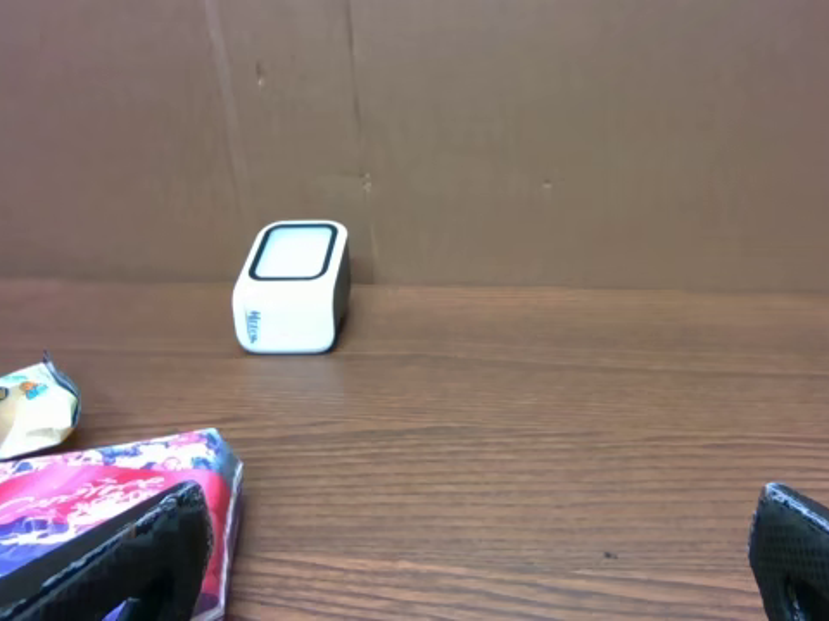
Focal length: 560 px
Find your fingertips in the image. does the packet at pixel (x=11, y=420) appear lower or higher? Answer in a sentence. In the image, the packet at pixel (x=11, y=420) appears higher than the fingertips.
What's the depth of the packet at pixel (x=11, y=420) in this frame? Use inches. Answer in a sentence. It's 14.4 inches away.
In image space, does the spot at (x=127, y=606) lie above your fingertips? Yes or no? No.
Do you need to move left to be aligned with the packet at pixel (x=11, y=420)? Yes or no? Yes
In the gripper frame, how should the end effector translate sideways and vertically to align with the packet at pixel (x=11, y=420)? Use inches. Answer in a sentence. The gripper should go 12.2 inches left and 5.8 inches down.
